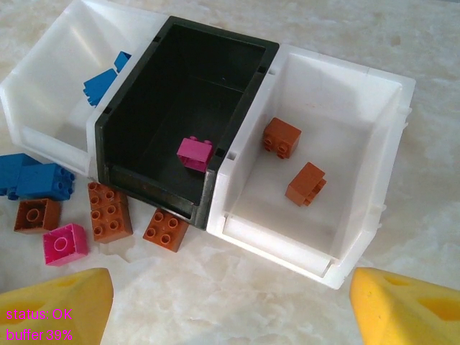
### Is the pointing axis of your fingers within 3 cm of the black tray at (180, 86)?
Nope

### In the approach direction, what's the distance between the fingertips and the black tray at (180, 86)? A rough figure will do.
About 29 cm

